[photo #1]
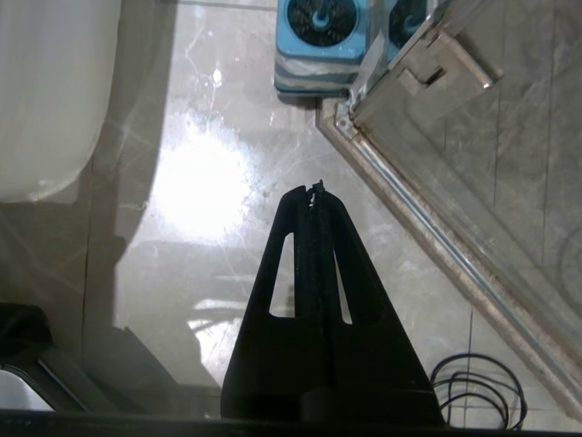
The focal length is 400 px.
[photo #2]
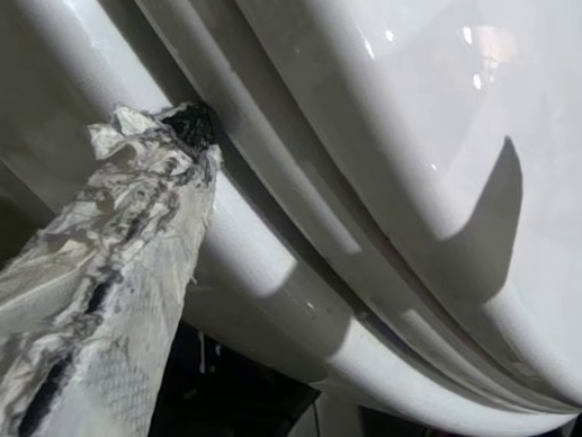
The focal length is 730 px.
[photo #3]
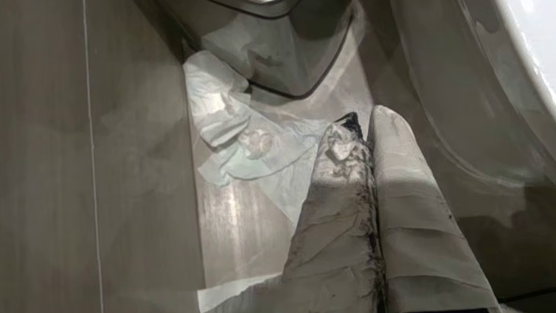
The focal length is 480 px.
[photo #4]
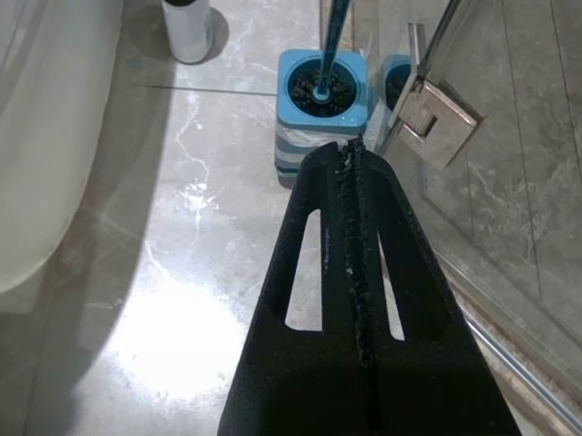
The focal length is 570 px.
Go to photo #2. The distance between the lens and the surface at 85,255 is 0.102 m.
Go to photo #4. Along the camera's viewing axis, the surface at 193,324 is 0.705 m out.
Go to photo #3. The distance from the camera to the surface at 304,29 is 0.554 m.
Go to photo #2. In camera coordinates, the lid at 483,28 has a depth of 0.159 m.
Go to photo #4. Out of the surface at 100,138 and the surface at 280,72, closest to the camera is the surface at 280,72.
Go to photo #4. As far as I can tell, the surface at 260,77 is 0.823 m from the camera.
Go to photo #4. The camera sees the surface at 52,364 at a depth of 0.684 m.
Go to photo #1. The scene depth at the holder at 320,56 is 0.447 m.
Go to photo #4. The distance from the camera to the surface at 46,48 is 0.538 m.
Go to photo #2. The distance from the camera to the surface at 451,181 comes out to 0.154 m.
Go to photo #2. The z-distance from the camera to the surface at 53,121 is 0.157 m.
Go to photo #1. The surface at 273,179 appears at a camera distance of 0.606 m.
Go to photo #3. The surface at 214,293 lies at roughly 0.672 m from the camera.
